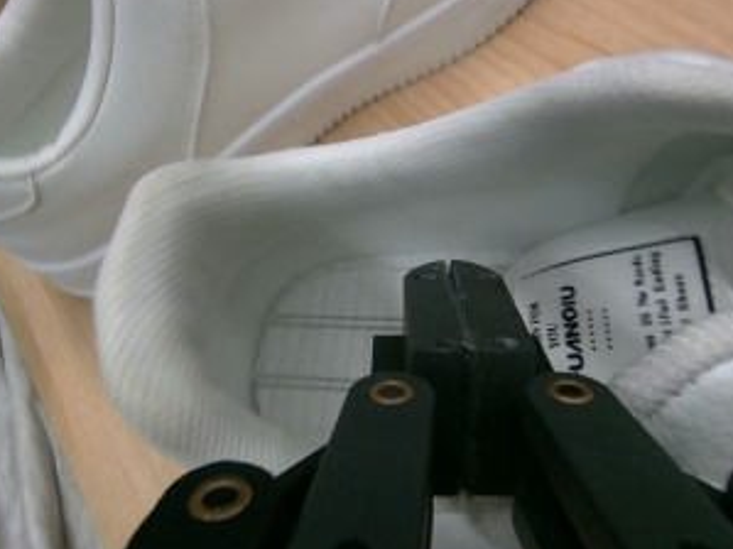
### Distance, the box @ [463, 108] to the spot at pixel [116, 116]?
Not in the image.

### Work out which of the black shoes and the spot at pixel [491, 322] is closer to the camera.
Black shoes not found.

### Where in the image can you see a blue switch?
Not visible.

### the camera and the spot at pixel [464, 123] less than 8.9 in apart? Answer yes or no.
Yes.

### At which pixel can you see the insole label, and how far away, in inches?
[626, 295], 5.2 in

